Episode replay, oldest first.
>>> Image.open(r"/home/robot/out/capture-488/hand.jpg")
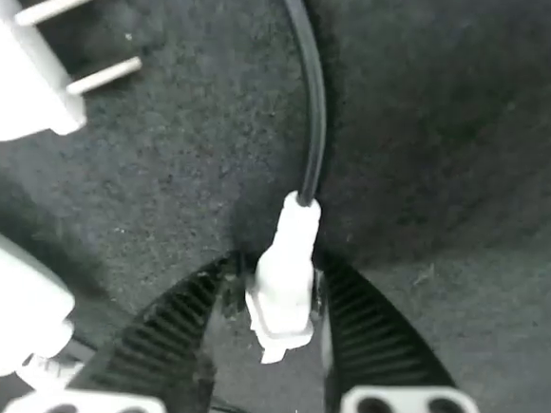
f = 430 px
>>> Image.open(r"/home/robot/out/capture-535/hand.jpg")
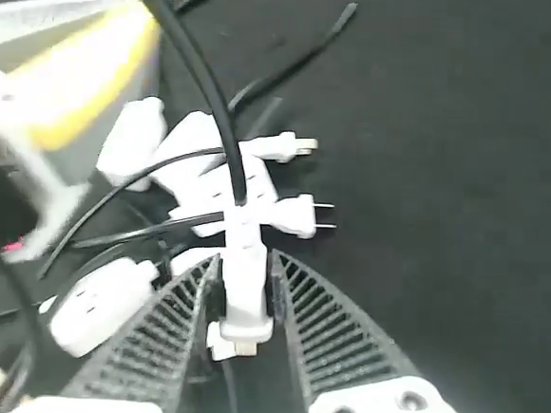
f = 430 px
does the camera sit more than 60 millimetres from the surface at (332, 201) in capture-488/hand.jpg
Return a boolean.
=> true
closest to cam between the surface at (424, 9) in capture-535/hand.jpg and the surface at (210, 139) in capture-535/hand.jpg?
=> the surface at (210, 139) in capture-535/hand.jpg
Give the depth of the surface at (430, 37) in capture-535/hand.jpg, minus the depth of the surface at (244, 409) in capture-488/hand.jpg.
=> 90 millimetres
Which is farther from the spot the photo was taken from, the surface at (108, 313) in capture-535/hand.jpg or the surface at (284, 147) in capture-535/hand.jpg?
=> the surface at (284, 147) in capture-535/hand.jpg
